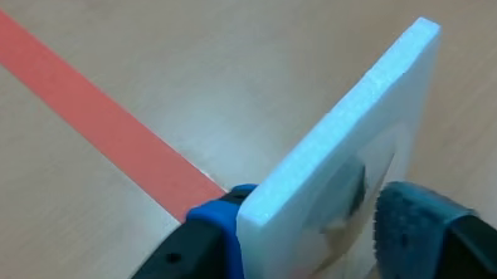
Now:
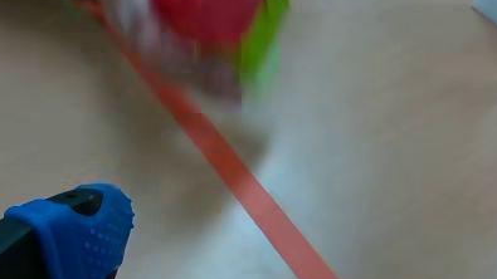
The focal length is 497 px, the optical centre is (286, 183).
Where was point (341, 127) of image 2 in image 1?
[305, 45]
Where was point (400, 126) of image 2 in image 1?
[394, 27]
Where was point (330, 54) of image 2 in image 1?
out of view
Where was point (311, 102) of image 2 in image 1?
[250, 17]
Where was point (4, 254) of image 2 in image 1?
on the gripper
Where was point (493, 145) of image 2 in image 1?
out of view
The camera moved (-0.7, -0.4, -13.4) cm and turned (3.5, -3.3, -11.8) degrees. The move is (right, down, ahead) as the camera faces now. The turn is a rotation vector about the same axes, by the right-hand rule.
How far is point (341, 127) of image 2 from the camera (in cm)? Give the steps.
In image 1: (305, 45)
Lens distortion: small
Corrected for the turn = (305, 45) rotated by (-3.5, 3.3, 11.8) degrees = (358, 86)
Disparity in y = 86 - 127 = -41 px
Pixels from centre = 86 - 183 = -97 px
Depth = (focal length · move down - pixels from centre · move ahead) / disparity = (497 · (-0.4) - (-97) · (-13.4)) / (-41) = (-198.8 - 1299.8) / (-41) = -1498.6 / (-41) = 36.6 cm
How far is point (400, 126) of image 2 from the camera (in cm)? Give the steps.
In image 1: (394, 27)
Lens distortion: small
Corrected for the turn = (394, 27) rotated by (-3.5, 3.3, 11.8) degrees = (449, 85)
Disparity in x = 449 - 400 = 49 px
Pixels from centre = 449 - 286 = 163 px
Depth = (focal length · move right - pixels from centre · move ahead) / disparity = (497 · (-0.7) - 163 · (-13.4)) / 49 = (-347.9 - (-2184.2)) / 49 = 1836.3 / 49 = 37.5 cm
